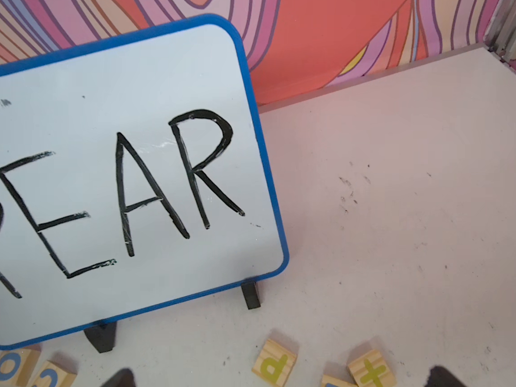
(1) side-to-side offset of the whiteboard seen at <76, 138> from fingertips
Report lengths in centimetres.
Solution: left 15.1
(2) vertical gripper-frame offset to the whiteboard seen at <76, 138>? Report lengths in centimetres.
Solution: up 3.5
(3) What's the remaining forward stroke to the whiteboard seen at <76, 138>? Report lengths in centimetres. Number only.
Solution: 15.2
